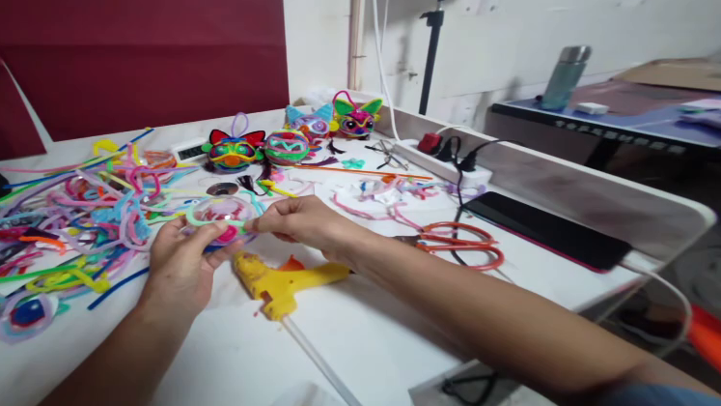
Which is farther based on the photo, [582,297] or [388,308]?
[582,297]

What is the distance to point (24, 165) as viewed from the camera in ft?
1.408

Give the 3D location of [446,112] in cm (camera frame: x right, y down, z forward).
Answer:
(27.0, -38.5, 99.8)

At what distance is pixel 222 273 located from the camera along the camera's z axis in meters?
0.365

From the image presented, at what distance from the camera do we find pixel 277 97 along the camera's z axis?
2.180 ft

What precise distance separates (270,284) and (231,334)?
6.4 centimetres

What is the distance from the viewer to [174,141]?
1.773ft

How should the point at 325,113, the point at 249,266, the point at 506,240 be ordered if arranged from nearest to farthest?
the point at 249,266, the point at 506,240, the point at 325,113

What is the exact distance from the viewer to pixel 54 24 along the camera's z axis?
0.337 metres

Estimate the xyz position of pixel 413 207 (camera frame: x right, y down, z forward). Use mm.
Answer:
(72, 4, 486)

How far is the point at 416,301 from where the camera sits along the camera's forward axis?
0.296 meters

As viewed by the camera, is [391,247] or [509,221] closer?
[391,247]

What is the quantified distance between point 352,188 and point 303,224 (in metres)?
0.244

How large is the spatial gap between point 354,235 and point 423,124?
1.521ft

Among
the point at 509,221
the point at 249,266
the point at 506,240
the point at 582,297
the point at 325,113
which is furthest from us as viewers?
the point at 325,113

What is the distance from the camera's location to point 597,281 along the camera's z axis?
411mm

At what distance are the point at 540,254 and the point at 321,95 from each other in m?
0.550

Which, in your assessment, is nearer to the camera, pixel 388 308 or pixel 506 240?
pixel 388 308

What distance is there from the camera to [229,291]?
34.4 cm

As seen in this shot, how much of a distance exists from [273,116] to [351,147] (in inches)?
7.79

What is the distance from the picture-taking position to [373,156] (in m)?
0.617

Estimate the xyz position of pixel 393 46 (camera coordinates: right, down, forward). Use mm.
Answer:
(92, -519, 712)

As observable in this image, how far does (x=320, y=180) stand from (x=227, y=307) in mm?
292
